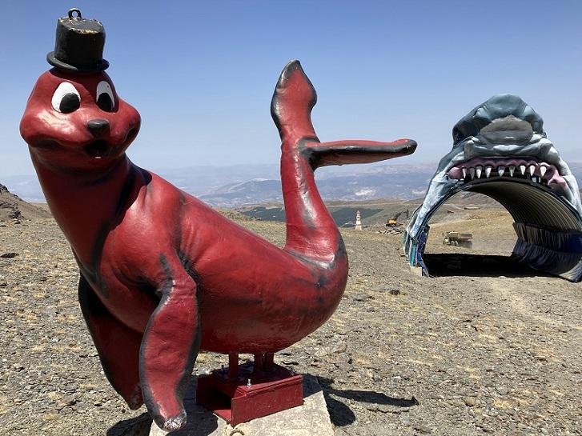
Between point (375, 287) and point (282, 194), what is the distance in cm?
572

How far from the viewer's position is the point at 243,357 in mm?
5445

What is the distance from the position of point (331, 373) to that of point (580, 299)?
596 cm

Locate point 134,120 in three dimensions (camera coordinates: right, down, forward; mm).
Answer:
(-720, -451, 2641)

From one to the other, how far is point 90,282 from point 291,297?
1.07 meters

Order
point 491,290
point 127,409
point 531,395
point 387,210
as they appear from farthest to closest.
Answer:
point 387,210 > point 491,290 > point 531,395 > point 127,409

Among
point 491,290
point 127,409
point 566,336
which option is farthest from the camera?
point 491,290

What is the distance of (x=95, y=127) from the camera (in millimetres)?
2441

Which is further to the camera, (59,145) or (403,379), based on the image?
(403,379)

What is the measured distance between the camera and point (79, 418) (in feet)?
13.2

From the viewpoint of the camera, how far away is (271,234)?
1365 cm

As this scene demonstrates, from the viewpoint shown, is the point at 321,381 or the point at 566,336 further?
the point at 566,336

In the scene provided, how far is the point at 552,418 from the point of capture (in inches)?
185

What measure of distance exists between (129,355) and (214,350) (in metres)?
0.52

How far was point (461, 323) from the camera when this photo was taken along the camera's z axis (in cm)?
754

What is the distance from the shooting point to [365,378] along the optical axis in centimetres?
518

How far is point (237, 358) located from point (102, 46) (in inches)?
74.7

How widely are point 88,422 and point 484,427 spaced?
116 inches

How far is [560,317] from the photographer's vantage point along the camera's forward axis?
26.6 feet

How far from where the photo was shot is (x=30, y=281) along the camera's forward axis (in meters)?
6.95

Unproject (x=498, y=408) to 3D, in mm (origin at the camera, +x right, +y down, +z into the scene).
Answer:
(1739, 1598, 4801)

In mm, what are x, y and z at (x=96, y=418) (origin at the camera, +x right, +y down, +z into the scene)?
(-1387, 1427, 4082)
